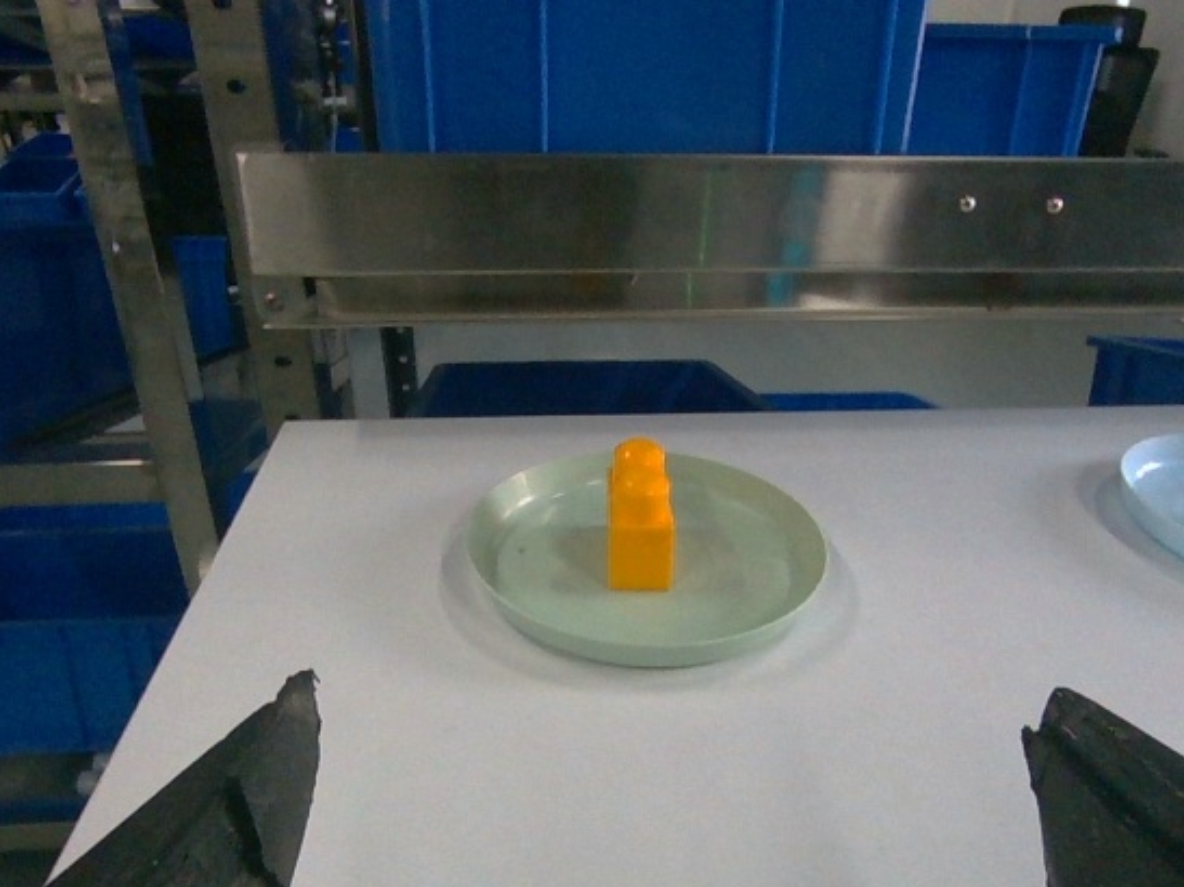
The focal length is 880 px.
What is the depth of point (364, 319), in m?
0.552
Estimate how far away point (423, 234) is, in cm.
52.2
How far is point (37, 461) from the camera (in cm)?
69.4
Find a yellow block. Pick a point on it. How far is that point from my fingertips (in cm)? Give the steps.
Where the fingertips would meet: pixel (666, 737), depth: about 10.0 cm
Yellow block: pixel (637, 518), depth: about 39.4 cm
Ahead = object depth - fingertip depth = 39.4 - 10.0 = 29.4 cm
Right of the fingertips: about 1.2 cm
Down from the fingertips: about -3.2 cm
Total distance = sqrt(ahead^2 + right^2 + down^2) = sqrt(29.4^2 + 1.2^2 + (-3.2)^2) = 29.6 cm
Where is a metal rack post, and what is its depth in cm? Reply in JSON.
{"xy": [128, 303], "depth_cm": 63.4}
